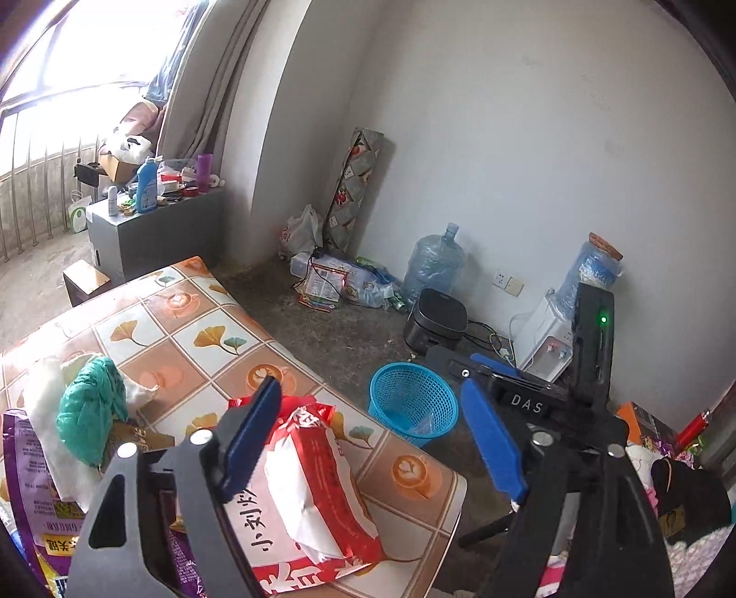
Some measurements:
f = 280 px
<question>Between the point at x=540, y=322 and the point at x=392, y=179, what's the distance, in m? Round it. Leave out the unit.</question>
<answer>1.1</answer>
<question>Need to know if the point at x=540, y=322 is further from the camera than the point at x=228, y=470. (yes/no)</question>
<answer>Yes.</answer>
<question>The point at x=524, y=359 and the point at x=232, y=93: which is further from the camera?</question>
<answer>point at x=524, y=359</answer>
